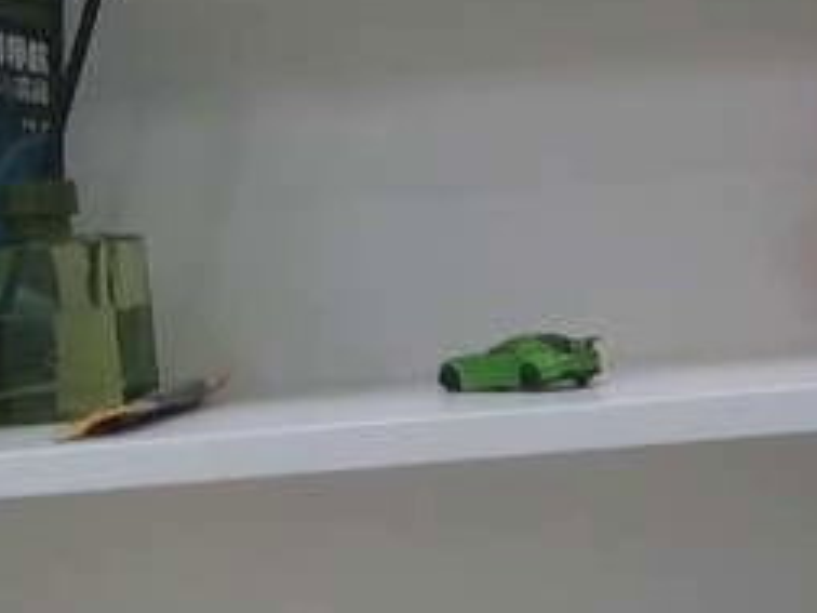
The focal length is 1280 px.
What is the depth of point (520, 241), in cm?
73.2
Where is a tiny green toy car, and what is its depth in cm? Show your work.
Location: (536, 361)
Endpoints: (445, 363), (601, 363)
Apparent span = 601 - 445 = 156 px
True span ≈ 7.4 cm
Distance from the camera = focal length * true span / apparent span = 1280 * 7.4 / 156 = 60.7 cm
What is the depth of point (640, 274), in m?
0.733
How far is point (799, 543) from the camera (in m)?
0.750
